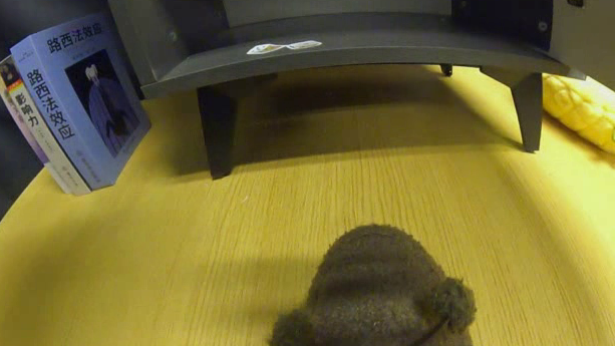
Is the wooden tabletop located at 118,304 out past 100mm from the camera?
yep

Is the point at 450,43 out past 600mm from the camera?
nope

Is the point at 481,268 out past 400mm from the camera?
nope

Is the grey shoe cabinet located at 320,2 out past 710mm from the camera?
nope

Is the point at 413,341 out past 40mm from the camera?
yep

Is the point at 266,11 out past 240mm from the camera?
yep

